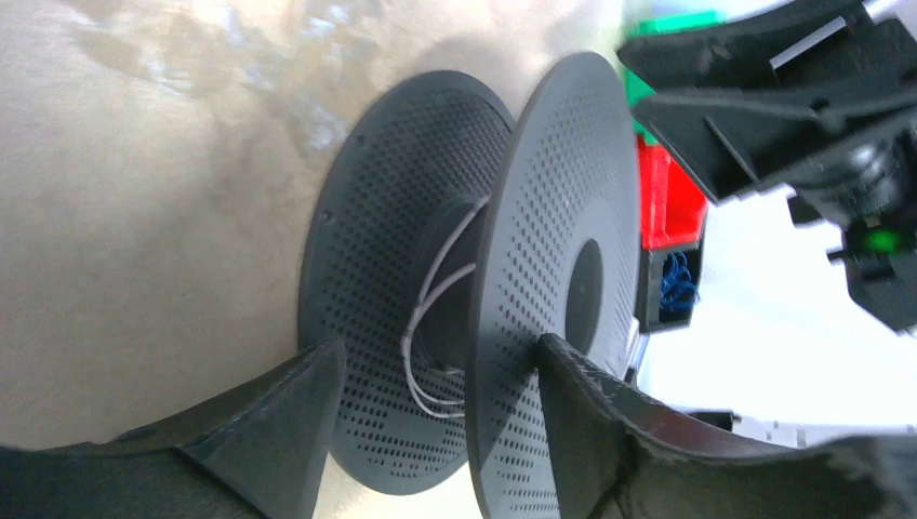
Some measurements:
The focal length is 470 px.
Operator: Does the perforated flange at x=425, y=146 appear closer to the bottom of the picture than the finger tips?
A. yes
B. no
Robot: B
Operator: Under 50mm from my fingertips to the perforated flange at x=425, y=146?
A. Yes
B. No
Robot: B
